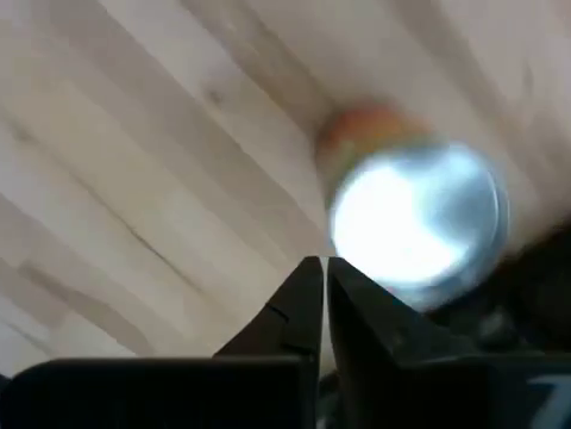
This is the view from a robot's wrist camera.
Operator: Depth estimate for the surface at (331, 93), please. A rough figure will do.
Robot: I'd say 23 centimeters.
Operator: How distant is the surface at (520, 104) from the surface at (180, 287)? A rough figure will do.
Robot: My estimate is 26 centimeters.
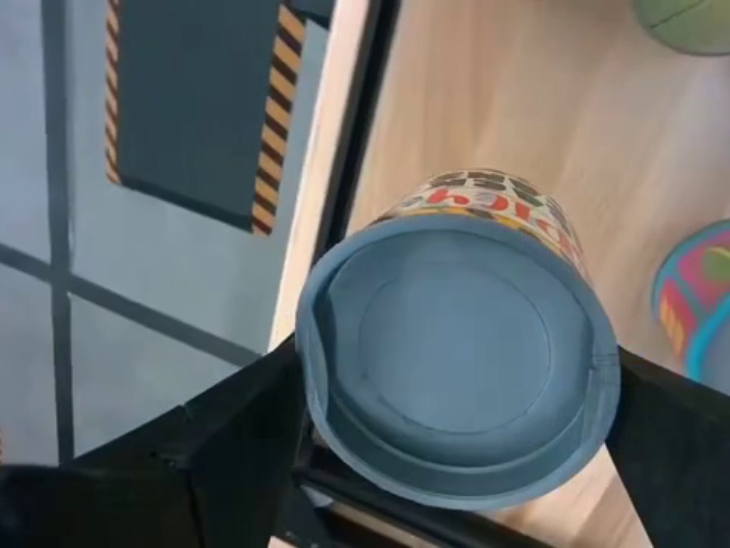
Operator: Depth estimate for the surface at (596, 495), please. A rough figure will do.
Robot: I'd say 28 centimeters.
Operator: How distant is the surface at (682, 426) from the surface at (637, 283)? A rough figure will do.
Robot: My estimate is 14 centimeters.
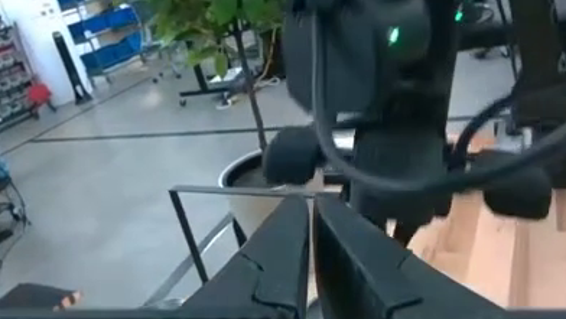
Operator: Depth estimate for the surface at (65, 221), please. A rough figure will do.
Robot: I'd say 310 centimeters.
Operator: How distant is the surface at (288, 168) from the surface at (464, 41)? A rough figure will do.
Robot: My estimate is 80 centimeters.
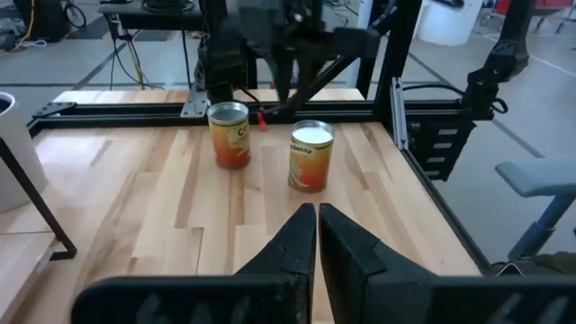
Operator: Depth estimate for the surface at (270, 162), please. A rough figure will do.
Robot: I'd say 54 centimeters.
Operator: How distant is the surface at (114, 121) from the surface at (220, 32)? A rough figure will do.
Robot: My estimate is 29 centimeters.
